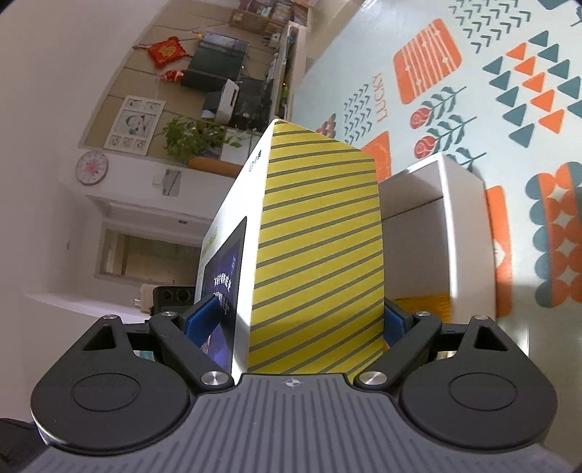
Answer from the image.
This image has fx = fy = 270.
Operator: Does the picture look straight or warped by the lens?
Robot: It looks strongly warped, with the curved distortion of a wide fisheye lens.
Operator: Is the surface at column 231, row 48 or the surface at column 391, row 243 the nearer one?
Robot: The surface at column 391, row 243.
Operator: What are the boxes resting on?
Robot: A pale surface with orange and grey-blue patterns
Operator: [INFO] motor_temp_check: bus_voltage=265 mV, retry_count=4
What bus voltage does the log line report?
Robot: The log line reports a bus voltage of 265 mV.
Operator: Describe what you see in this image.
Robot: A black gripper is at a yellow box with dark stripes beside an open white box on a patterned cloth, with a room in the background.
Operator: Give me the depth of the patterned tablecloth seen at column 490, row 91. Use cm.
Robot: 17.0 cm.
